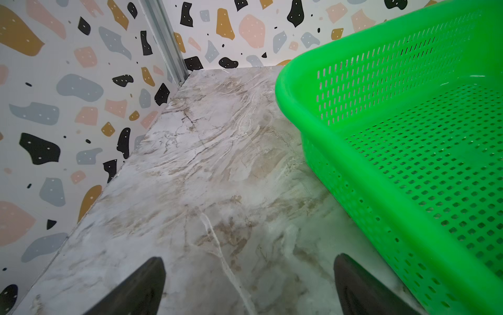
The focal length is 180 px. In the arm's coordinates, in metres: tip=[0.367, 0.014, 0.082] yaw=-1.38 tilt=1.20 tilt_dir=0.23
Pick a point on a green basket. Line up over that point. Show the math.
Green basket: pixel (390, 99)
Where the gripper would land: (258, 288)
Error right in the picture ≈ 0.191 m
Error up in the picture ≈ 0.193 m
Picture right, in the arm's axes = (cos(yaw), sin(yaw)) = (cos(-1.38), sin(-1.38)) = (0.190, -0.982)
Picture up, in the arm's axes = (-sin(yaw), cos(yaw)) = (0.982, 0.190)
Move = error right · picture right + error up · picture up = 0.191 · (0.190, -0.982) + 0.193 · (0.982, 0.190) = (0.226, -0.151) m
New position = tip + move = (0.367, 0.014) + (0.226, -0.151) = (0.593, -0.137) m
Distance to move = √(0.226² + (-0.151)²) = 0.272 m
Lined up before moving (within 0.02 m)? 0.272 ≥ 0.02, so no
